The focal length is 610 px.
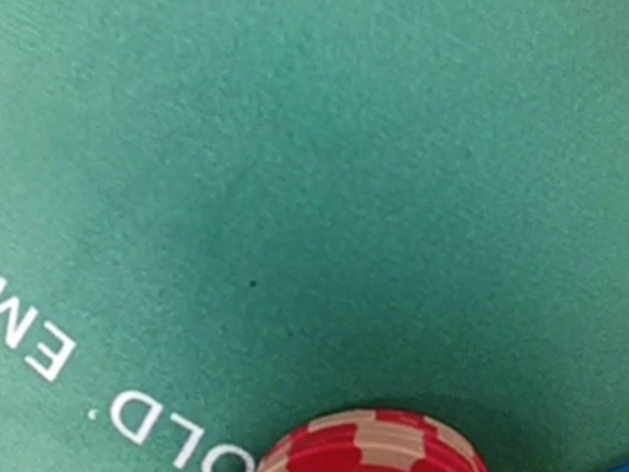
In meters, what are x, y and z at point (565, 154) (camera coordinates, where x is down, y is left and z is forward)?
(-0.012, -0.036, 0.081)

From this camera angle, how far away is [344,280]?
0.089 meters

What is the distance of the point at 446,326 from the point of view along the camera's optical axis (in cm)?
9.0

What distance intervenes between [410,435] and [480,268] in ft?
0.091

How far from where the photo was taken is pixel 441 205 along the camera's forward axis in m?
0.085

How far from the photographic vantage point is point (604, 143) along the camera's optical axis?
8.0 centimetres

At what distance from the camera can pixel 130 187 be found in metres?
0.089

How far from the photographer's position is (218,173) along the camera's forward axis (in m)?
0.087

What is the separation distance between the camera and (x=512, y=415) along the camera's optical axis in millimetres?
92

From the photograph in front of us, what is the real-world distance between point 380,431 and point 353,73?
5.3cm

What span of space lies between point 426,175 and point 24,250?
2.60 inches

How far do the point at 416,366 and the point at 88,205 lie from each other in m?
0.057

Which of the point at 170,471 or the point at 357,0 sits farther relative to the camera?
the point at 170,471

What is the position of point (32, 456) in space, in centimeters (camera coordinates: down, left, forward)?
(4.3, 5.6, 10.4)

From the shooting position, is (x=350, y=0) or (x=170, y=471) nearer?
(x=350, y=0)

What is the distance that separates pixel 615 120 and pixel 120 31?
7.4 centimetres

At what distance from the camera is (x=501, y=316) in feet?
0.290

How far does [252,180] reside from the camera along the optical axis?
0.285 ft

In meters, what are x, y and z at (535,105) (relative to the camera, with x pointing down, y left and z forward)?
(-0.018, -0.031, 0.080)

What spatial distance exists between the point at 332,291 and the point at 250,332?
1.5cm
